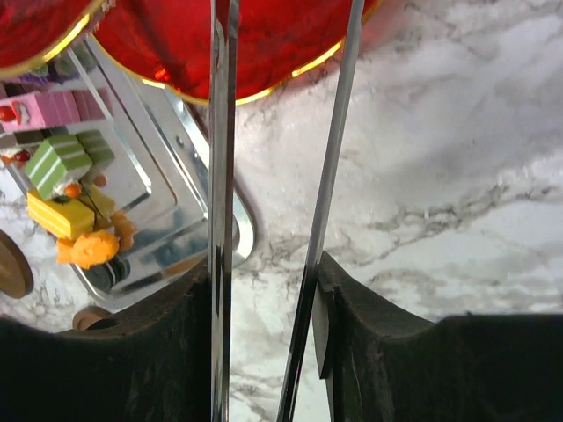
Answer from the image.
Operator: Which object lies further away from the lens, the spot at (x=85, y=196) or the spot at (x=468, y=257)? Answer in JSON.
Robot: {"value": "spot at (x=85, y=196)"}
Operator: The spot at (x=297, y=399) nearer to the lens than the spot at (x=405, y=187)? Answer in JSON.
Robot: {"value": false}
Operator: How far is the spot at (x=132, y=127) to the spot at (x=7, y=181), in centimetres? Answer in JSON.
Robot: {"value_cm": 23.7}
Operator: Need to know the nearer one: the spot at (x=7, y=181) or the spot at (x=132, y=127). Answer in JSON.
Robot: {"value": "spot at (x=132, y=127)"}
